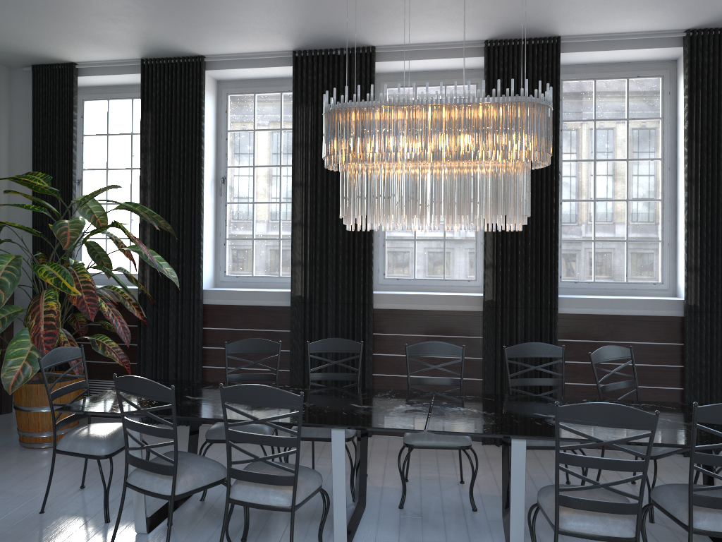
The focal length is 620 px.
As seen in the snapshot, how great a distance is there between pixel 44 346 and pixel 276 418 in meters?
2.26

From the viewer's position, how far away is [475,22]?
4.73 metres

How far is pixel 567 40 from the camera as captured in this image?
5.01 metres

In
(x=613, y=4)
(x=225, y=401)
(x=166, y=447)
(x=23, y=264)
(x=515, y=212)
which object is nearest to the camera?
(x=225, y=401)

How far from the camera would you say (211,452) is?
4.86 meters

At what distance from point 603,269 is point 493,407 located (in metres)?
2.39

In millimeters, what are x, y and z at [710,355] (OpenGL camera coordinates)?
(2697, -844, -4823)

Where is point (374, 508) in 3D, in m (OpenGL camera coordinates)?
(0.08, -1.60, -3.81)

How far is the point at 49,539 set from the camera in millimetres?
3360

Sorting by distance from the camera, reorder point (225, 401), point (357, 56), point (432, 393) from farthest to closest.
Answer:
point (357, 56) → point (432, 393) → point (225, 401)

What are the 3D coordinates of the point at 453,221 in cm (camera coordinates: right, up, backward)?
(49, 13, -332)

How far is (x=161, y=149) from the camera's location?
5.64 meters

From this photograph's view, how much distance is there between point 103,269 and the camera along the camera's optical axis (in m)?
5.03

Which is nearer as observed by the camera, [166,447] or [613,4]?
[613,4]

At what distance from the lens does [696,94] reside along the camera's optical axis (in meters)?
4.83

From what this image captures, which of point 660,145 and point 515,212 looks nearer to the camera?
point 515,212

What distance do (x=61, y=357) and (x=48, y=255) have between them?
76.8 inches

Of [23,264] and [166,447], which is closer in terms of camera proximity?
[166,447]

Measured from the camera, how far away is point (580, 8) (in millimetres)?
4449

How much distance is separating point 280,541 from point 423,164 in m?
2.17

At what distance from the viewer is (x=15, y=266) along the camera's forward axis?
181 inches

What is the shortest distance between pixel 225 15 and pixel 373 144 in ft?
6.71

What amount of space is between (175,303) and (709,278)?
4.43 m
